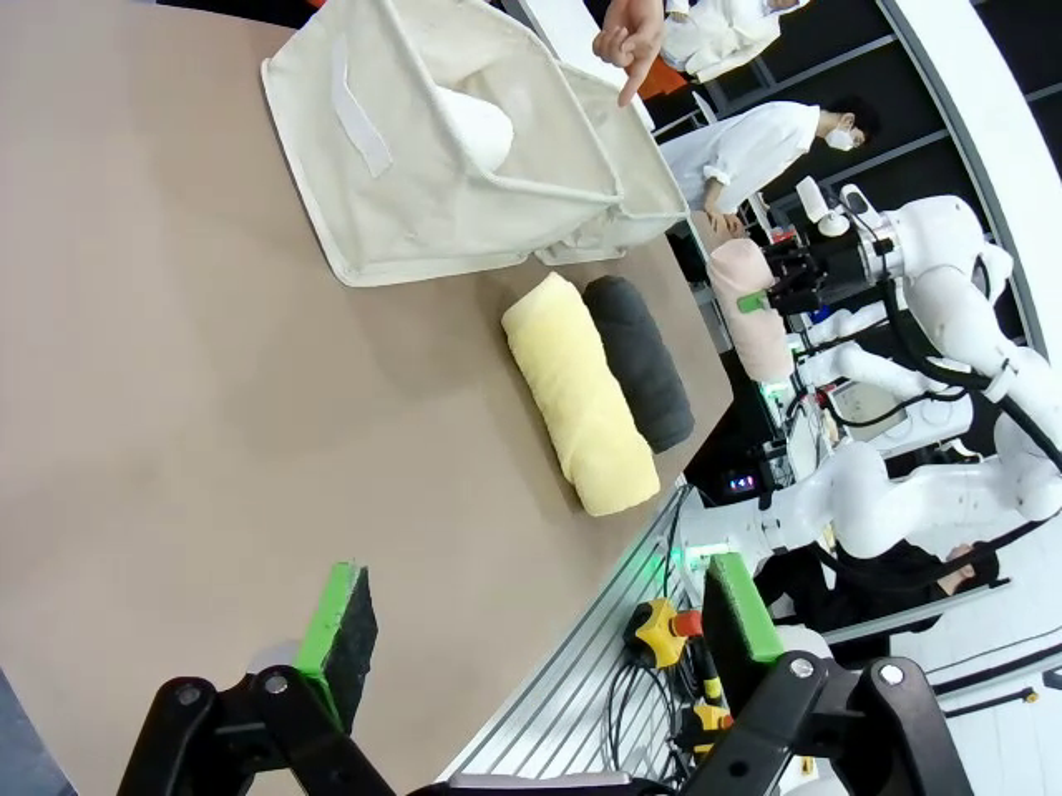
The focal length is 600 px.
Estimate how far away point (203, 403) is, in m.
0.298
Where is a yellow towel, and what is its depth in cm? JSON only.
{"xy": [555, 340], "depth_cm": 52.9}
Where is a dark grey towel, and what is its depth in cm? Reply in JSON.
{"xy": [639, 357], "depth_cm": 66.2}
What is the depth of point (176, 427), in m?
0.280
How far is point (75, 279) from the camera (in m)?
0.249
